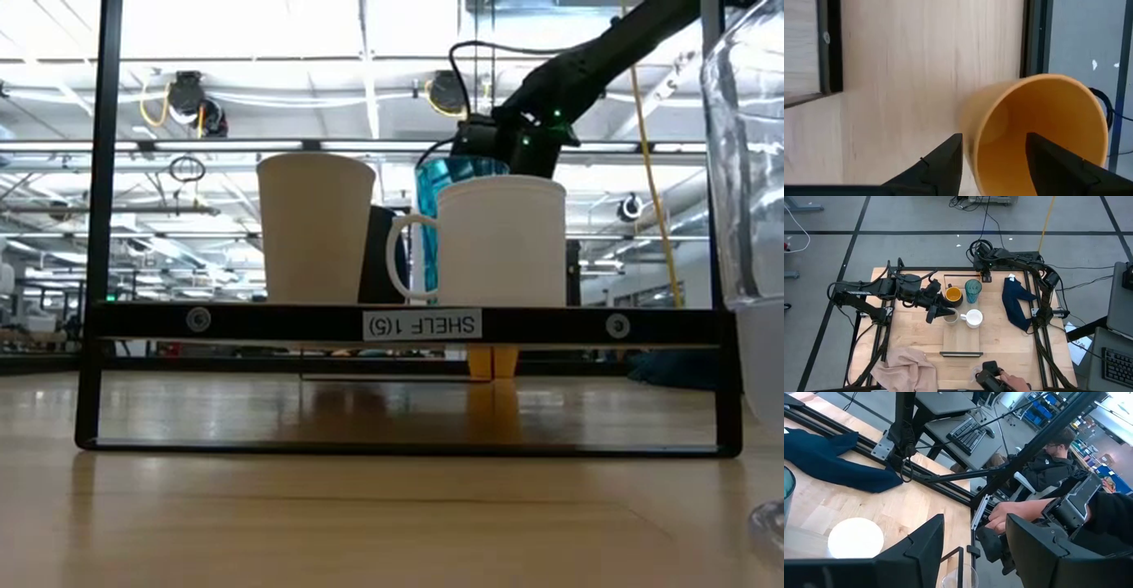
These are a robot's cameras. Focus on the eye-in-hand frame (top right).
Query: Sideways adjustment for the small orange cup at [1050, 117]?
Result: 4.5 centimetres to the right.
